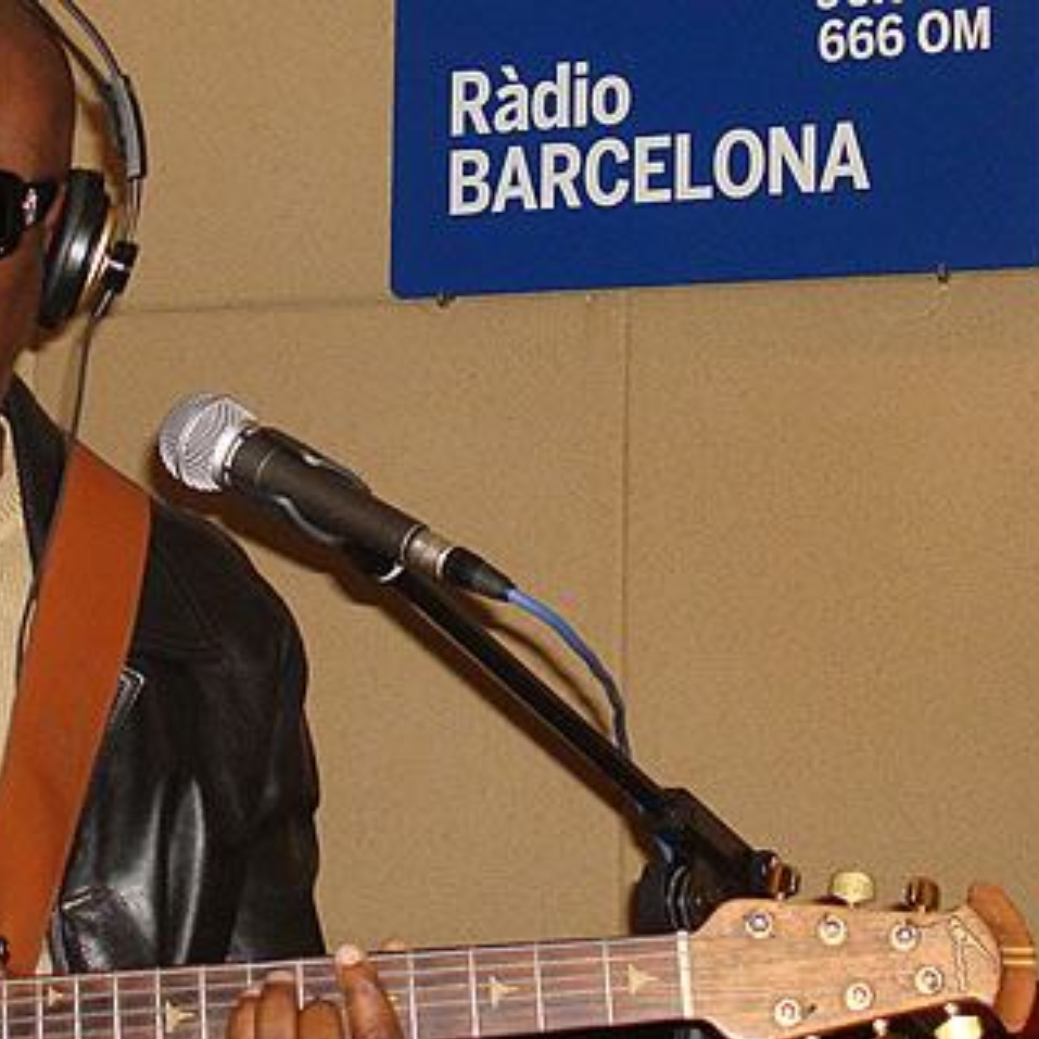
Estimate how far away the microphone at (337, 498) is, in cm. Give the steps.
Opposite edges: (179, 403), (509, 601)
Actual size across the line of sight ≈ 33.8 cm
Apparent size = sqrt((509 - 179)^2 + (601 - 403)^2) = 385 px
Focal length ≈ 2720 px
Depth = focal length * actual size / apparent size = 2720 * 33.8 / 385 = 238.8 cm
